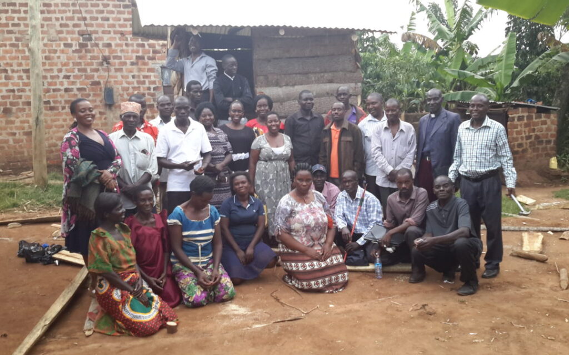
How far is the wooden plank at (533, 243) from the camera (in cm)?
721.9
